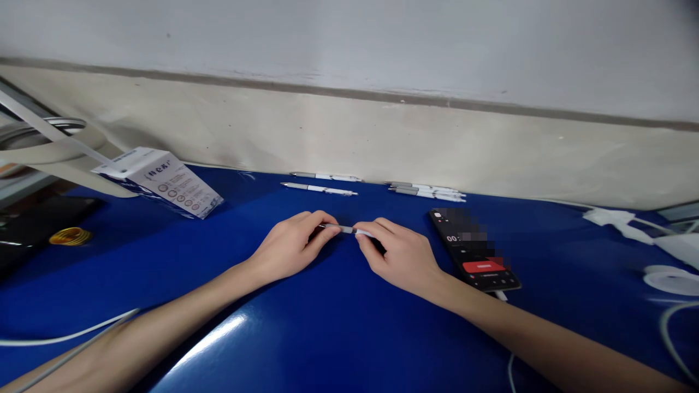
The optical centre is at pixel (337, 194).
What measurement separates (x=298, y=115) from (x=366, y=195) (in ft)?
0.660

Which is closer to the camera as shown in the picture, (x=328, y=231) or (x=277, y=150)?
(x=328, y=231)

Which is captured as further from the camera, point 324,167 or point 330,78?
point 324,167

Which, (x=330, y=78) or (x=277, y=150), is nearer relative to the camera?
(x=330, y=78)

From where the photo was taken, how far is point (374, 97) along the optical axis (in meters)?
0.210

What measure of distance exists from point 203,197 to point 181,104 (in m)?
0.170

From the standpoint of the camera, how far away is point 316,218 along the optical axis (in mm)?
220

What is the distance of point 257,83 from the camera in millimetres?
209

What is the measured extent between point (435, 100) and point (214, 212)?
384mm

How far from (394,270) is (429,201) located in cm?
19.5

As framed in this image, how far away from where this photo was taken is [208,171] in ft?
1.144

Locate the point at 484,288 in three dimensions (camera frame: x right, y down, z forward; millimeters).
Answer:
(186, 159, 219)

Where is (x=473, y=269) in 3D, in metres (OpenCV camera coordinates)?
(0.183, 0.134, 0.232)

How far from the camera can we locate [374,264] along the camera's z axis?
21.0 cm

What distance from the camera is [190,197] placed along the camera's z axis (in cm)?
23.8

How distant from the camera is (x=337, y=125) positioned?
243 mm

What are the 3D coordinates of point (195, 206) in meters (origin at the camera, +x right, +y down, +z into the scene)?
(-0.204, 0.023, 0.247)

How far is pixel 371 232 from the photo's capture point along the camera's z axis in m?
0.220

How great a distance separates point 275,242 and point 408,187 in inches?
10.69

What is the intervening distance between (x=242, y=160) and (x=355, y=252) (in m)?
0.308

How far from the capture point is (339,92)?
210 mm
